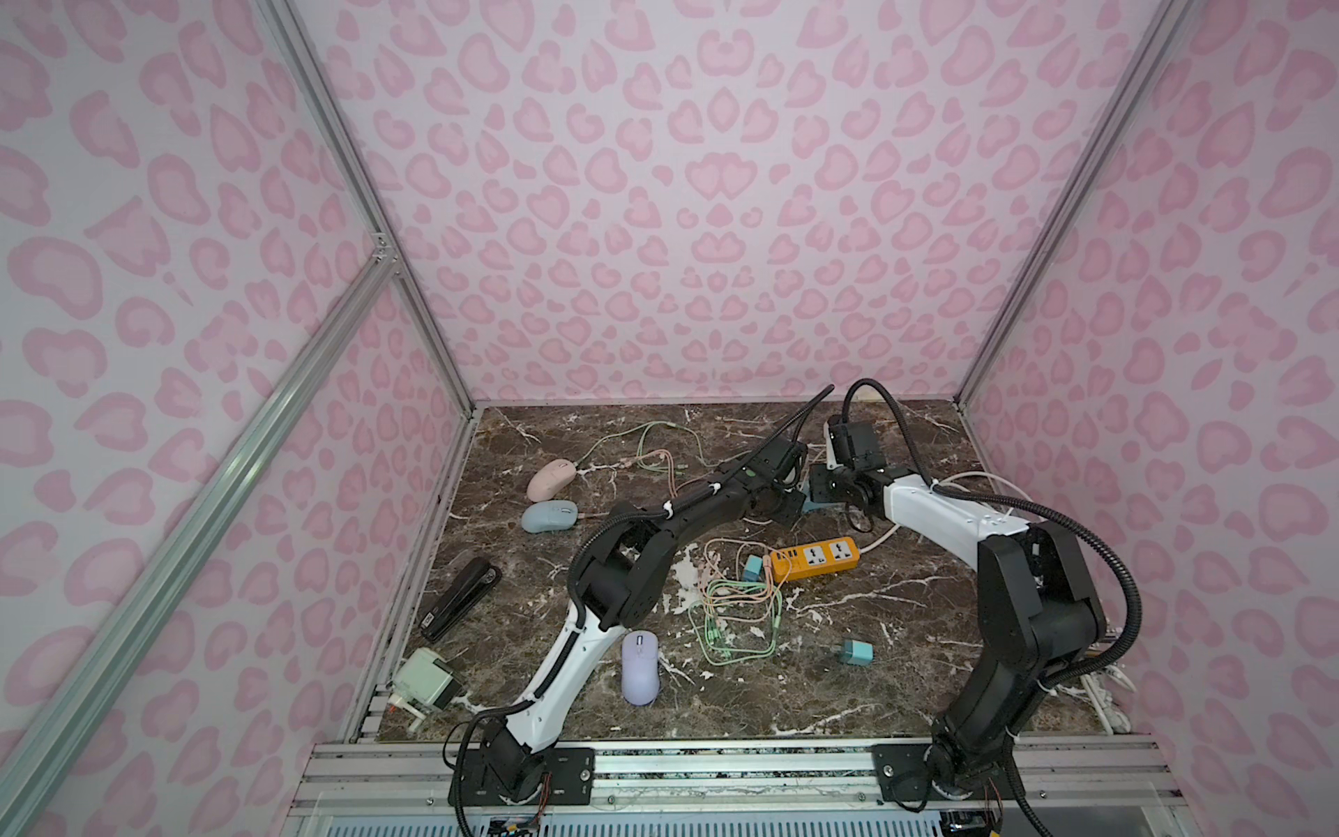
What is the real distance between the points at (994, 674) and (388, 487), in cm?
100.7
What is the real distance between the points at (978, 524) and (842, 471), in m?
0.296
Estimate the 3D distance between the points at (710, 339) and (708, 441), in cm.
22.6
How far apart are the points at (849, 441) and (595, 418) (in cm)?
63.6
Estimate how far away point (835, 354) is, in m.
1.179
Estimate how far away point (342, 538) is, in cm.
86.4
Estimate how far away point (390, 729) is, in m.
0.801
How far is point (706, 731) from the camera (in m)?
0.795
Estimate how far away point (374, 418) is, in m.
0.951
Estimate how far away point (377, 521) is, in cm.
96.0
